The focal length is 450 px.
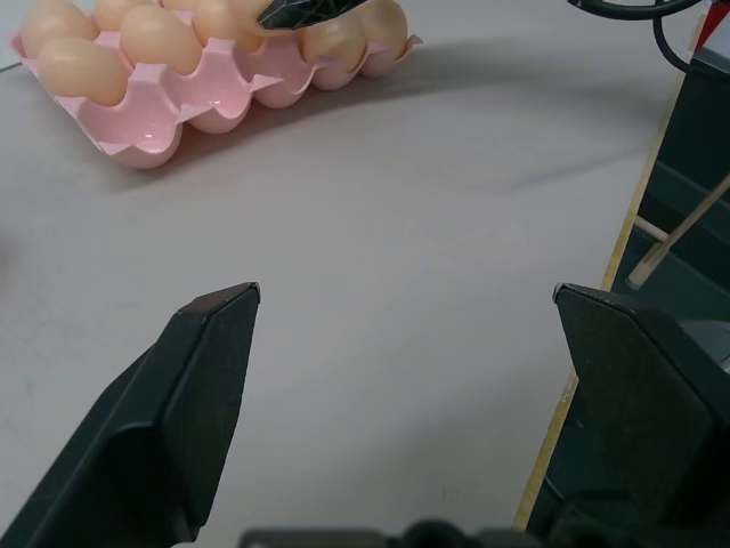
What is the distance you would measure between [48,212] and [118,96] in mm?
73

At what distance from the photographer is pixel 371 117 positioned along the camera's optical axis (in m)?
0.292

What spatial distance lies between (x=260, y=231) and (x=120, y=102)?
111mm

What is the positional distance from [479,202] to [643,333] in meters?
0.189

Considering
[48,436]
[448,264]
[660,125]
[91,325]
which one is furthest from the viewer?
[660,125]

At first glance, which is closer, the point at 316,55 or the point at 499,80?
the point at 316,55

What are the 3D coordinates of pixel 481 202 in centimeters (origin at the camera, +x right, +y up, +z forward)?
(6.6, 4.1, 25.5)

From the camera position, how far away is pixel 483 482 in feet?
0.524

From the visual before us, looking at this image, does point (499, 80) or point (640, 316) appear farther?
point (499, 80)

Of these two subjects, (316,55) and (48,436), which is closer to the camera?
(48,436)

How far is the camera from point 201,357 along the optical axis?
68 millimetres

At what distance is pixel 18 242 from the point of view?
0.203 m

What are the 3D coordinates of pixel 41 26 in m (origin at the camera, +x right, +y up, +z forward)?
(-0.180, 0.138, 0.246)

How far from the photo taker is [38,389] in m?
0.163

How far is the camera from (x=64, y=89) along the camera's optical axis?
0.226 meters

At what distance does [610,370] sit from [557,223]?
0.187 m

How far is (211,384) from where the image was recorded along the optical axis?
72 millimetres

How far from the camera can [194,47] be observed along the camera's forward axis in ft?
0.849

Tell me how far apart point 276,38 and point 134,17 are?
7.9cm

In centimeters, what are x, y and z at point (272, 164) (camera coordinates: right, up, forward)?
(-5.3, 6.2, 25.3)

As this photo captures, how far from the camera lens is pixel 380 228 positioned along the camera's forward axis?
23.3cm

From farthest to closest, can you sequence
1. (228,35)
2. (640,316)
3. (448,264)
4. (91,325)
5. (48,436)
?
(228,35)
(448,264)
(91,325)
(48,436)
(640,316)
